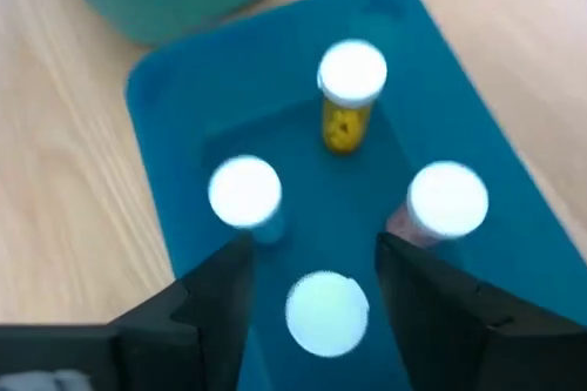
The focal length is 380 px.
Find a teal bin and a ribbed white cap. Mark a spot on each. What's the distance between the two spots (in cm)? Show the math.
Teal bin: pixel (156, 2), depth ~ 19.8 cm
Ribbed white cap: pixel (245, 184), depth ~ 13.8 cm
Gap across the image ~ 10.8 cm
Depth gap = 19.8 - 13.8 = 6.0 cm
Distance = sqrt(gap across the image**2 + depth gap**2) = sqrt(10.8**2 + 6.0**2) = 12.4 cm
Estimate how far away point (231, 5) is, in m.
0.23
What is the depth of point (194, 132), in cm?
20.3
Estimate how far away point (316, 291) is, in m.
0.12
